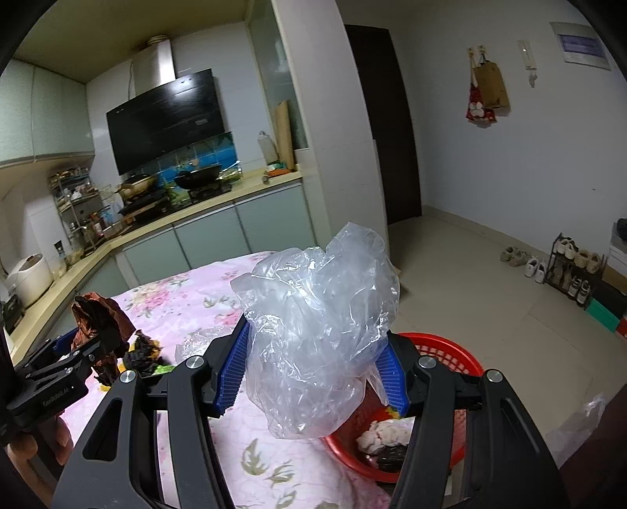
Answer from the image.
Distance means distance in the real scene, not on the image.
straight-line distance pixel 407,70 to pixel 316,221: 1.82 metres
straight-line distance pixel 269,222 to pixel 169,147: 0.92 metres
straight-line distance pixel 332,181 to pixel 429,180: 1.58 metres
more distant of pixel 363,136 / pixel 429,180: pixel 429,180
